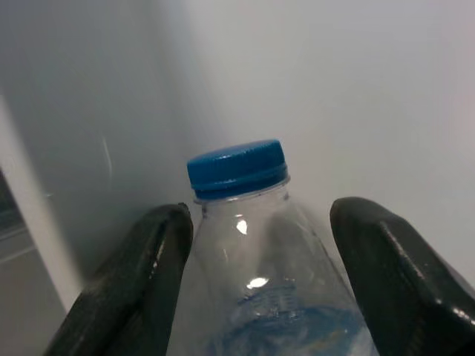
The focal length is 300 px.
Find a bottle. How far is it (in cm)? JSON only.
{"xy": [264, 292], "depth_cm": 9.2}
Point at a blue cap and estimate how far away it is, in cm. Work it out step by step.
Pixel: (228, 172)
Edge pixels: (190, 181), (284, 159)
Span in pixels = √((284 − 190)² + (181 − 159)²) = 97 px
Real span ≈ 2.9 cm
Distance = focal length × real span ÷ span in pixels = 300 × 2.9 ÷ 97 = 9.0 cm
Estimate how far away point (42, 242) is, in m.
0.07
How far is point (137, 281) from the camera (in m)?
0.06
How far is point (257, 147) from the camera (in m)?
0.09
